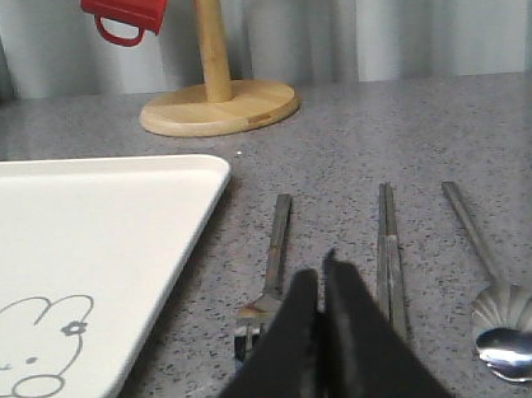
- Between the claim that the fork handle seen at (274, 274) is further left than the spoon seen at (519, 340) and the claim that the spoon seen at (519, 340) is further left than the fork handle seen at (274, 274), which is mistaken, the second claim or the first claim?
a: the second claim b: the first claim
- a
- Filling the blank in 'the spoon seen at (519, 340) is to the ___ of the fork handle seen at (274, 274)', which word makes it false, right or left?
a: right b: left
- b
